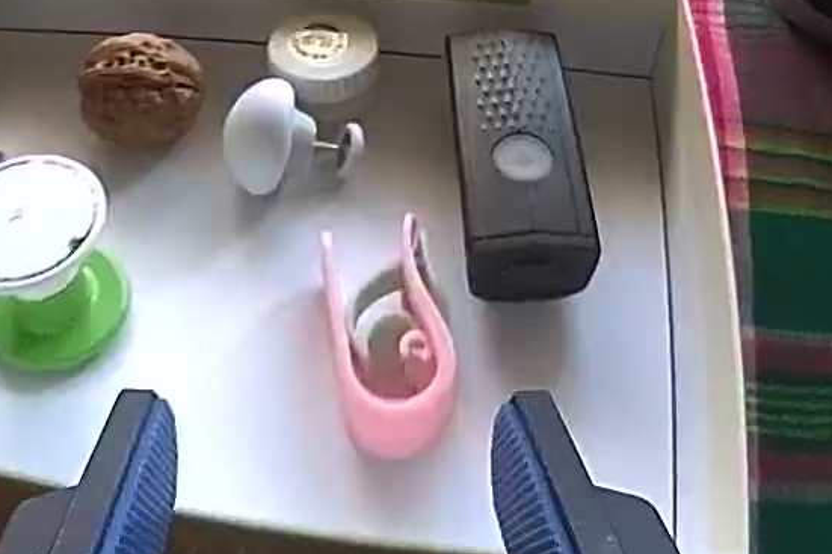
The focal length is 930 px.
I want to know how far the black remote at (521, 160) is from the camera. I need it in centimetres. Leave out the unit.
18.9

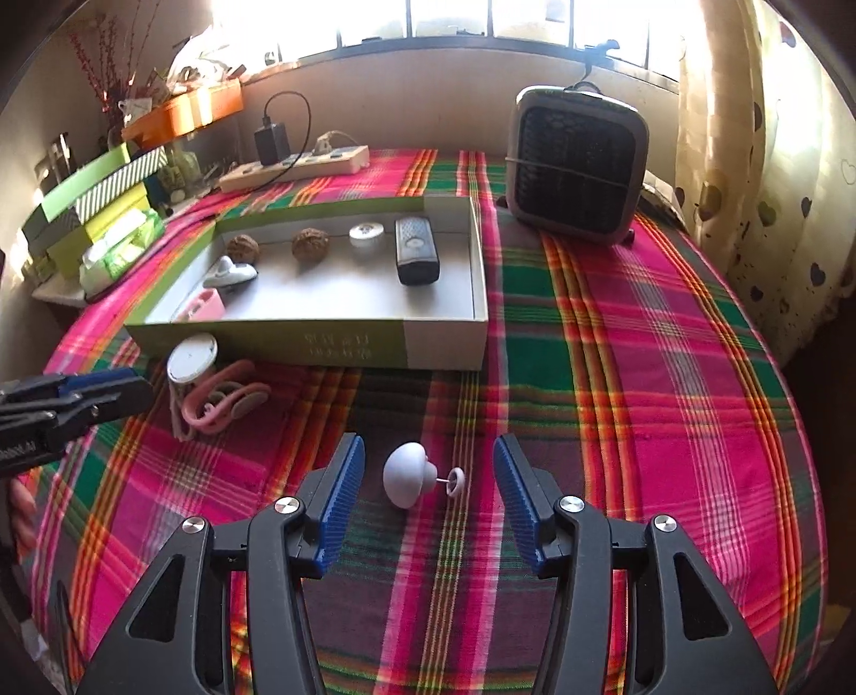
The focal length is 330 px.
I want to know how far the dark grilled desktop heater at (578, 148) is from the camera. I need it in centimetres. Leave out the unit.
19.5

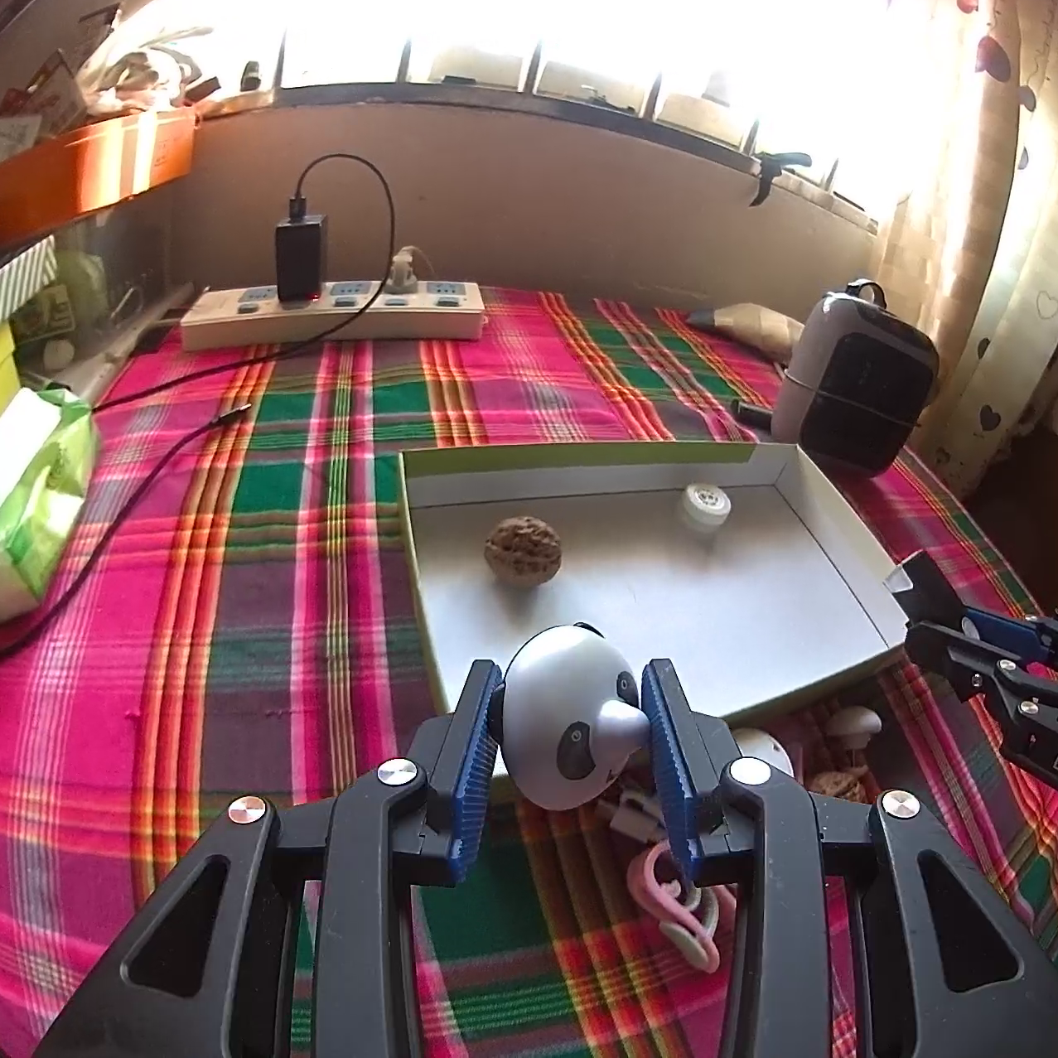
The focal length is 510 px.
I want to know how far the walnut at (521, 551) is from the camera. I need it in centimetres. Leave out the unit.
20.5

